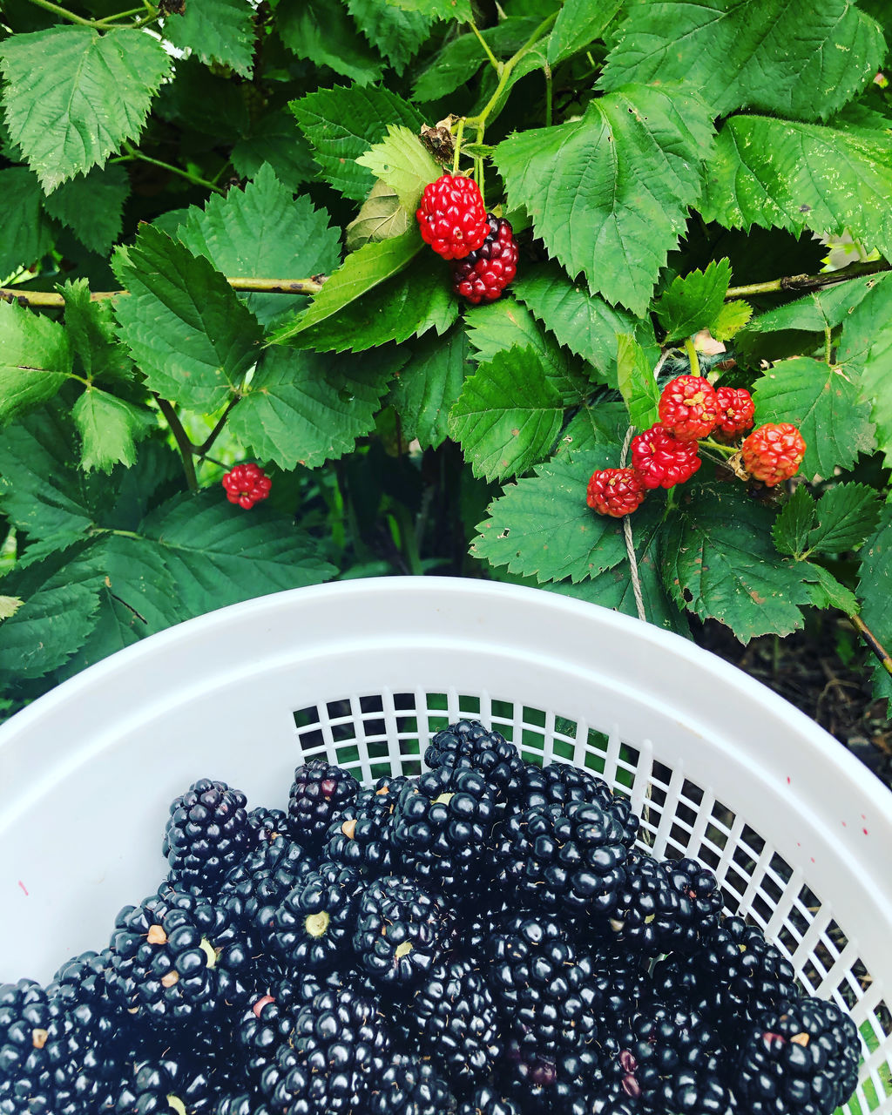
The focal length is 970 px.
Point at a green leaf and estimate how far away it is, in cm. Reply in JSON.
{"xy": [612, 186], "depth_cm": 24.1}
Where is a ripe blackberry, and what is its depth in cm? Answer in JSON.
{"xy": [454, 1023], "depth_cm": 21.4}
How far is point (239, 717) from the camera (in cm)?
25.2
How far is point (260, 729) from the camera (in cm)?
25.8
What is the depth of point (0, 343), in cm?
24.2
